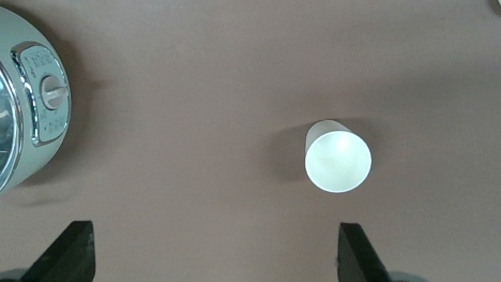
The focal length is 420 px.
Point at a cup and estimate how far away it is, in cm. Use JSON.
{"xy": [337, 156], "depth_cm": 49.1}
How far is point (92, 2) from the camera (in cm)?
54.3
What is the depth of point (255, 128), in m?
0.569
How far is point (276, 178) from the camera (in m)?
0.583
